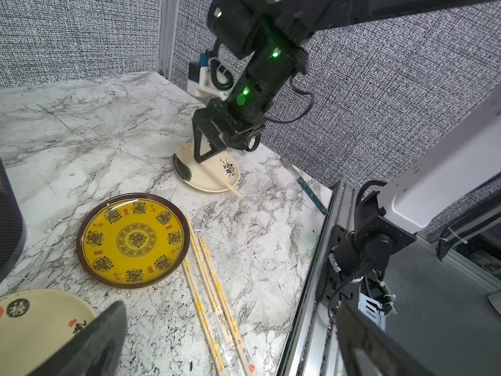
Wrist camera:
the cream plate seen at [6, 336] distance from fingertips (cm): 25
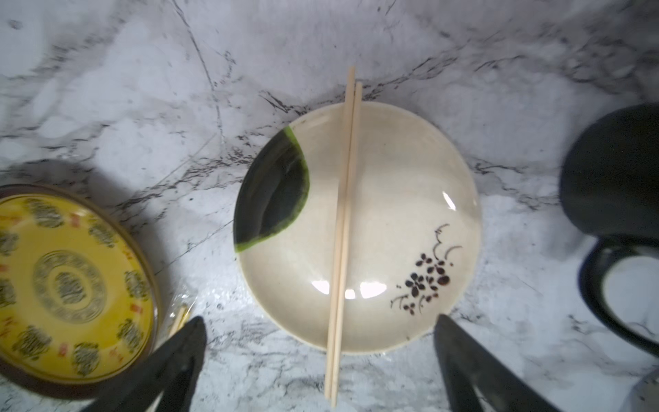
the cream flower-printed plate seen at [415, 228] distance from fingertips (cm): 9
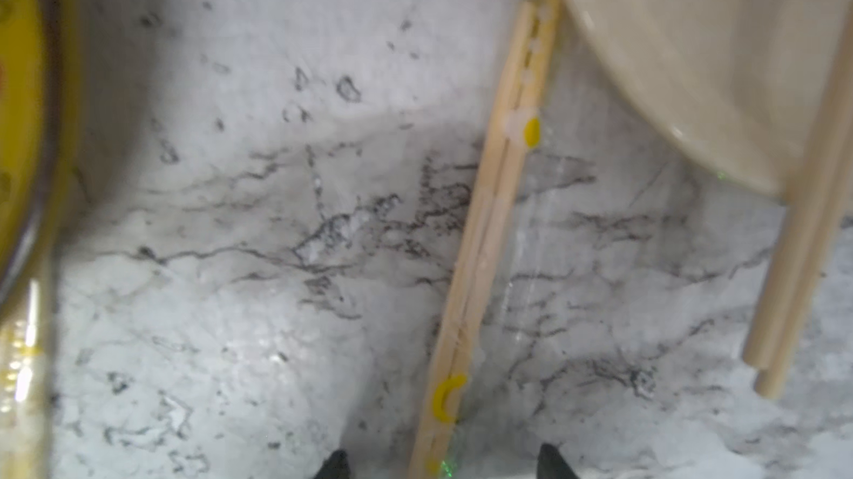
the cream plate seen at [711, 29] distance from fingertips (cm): 11
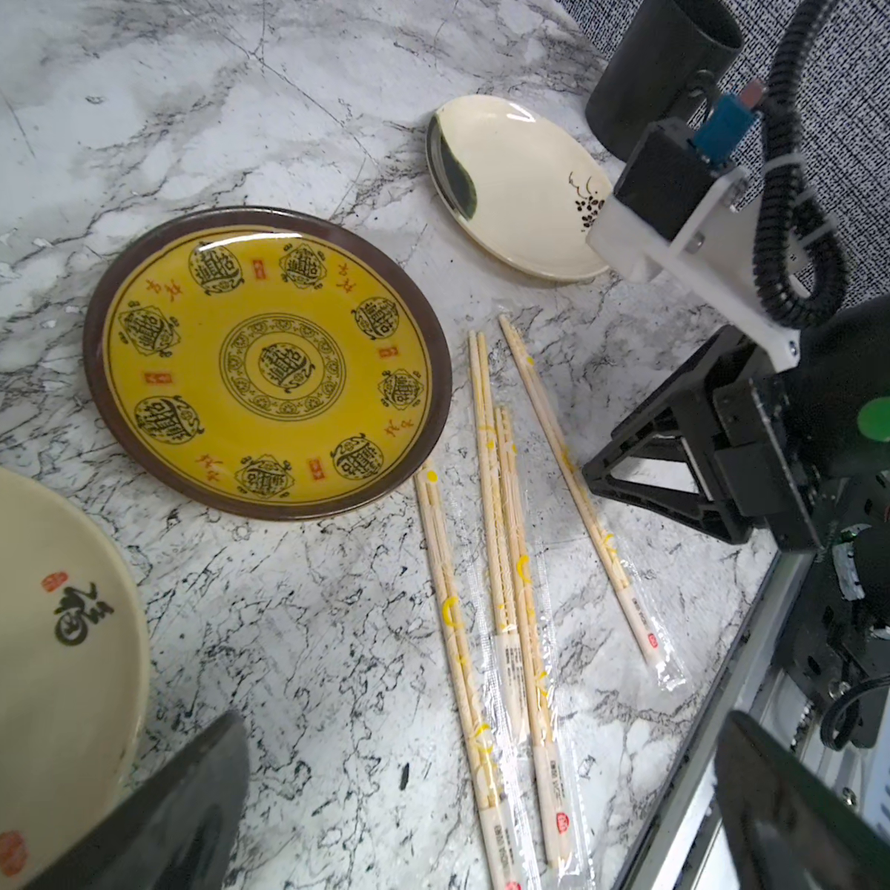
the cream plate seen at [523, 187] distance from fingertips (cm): 34
